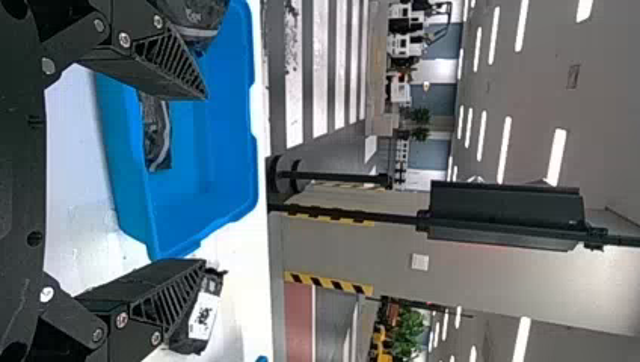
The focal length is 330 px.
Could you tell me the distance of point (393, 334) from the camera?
11023 mm

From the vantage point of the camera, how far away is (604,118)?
298.1cm

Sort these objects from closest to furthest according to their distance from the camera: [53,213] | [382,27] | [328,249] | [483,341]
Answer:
[53,213] < [328,249] < [483,341] < [382,27]

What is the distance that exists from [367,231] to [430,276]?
607 millimetres

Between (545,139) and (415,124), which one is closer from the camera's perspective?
(545,139)

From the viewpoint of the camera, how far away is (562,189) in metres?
1.630

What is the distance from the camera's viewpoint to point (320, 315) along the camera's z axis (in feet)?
14.239

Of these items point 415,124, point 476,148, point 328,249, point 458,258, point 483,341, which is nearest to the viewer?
point 458,258

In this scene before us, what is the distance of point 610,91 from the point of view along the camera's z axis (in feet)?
9.617

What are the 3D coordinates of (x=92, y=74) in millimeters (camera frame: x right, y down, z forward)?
(-236, -110, 336)

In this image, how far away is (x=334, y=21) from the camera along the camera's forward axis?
154.20 inches

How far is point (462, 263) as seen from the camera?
97.48 inches

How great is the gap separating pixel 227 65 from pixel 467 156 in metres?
9.888

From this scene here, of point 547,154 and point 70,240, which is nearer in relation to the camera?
point 70,240

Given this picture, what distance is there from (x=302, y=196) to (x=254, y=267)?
234.0 centimetres

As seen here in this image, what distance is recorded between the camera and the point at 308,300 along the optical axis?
3751mm

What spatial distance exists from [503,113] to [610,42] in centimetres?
341.6

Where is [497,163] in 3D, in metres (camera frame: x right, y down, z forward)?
(3.466, -0.316, 6.367)

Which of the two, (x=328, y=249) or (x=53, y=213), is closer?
(x=53, y=213)

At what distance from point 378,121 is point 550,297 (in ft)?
18.287

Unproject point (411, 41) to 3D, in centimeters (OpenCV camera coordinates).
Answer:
(264.9, -404.0, 947.8)

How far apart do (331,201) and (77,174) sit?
260.7cm

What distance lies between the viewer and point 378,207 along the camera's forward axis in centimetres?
273.1
